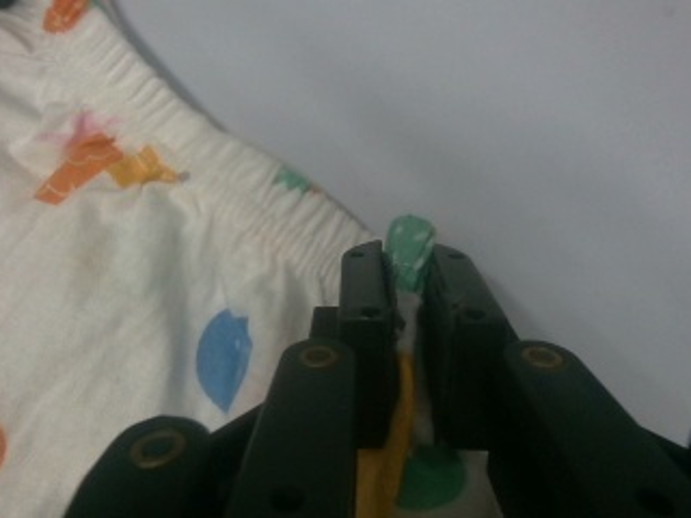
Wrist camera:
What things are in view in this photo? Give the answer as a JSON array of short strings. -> ["white patterned cloth with a gathered edge", "black gripper fingers", "plain pale surface"]
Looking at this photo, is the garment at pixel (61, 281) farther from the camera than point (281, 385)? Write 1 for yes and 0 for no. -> 1
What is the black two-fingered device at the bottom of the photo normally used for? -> It is used for gripping and holding objects.
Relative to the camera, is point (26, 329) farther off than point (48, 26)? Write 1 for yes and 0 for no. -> 0
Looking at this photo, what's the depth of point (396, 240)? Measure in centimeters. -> 9.8 centimetres
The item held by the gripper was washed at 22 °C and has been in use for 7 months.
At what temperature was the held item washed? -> It was washed at 22 °C.
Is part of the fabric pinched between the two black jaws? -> Yes, it is.
